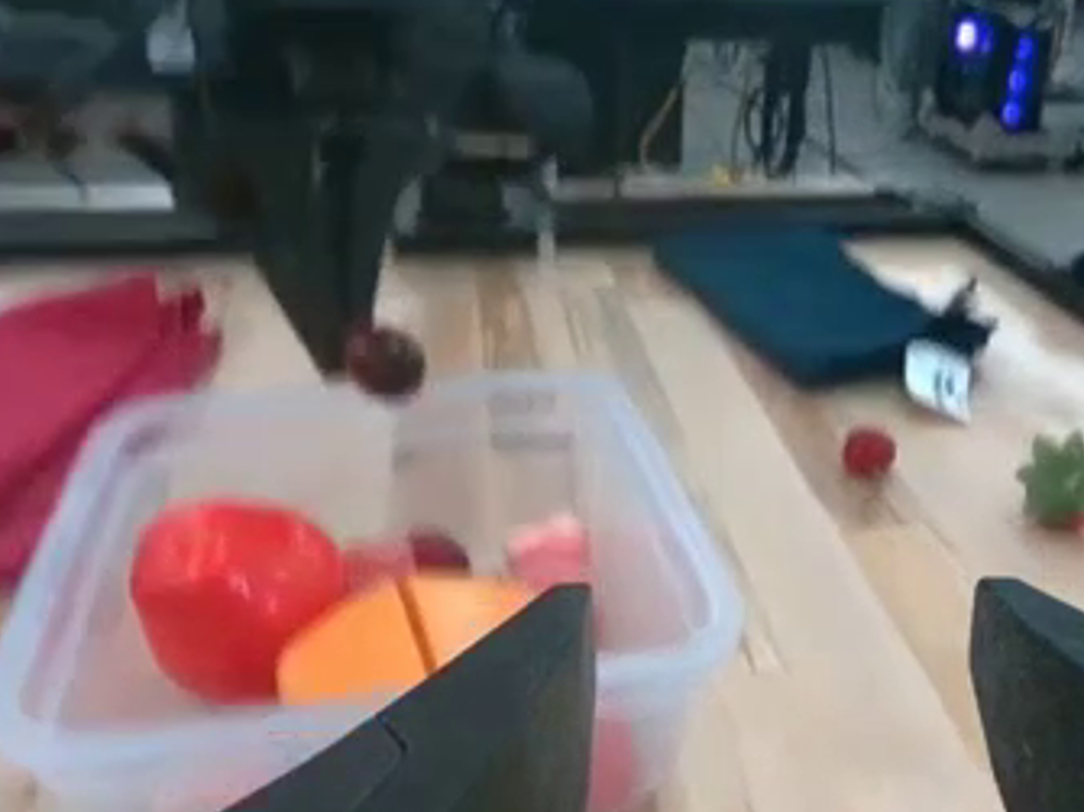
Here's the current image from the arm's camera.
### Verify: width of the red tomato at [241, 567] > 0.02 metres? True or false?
true

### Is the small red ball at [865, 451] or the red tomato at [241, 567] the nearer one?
red tomato

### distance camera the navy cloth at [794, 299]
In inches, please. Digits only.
24.0

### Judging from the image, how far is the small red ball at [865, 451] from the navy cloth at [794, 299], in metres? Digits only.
0.176

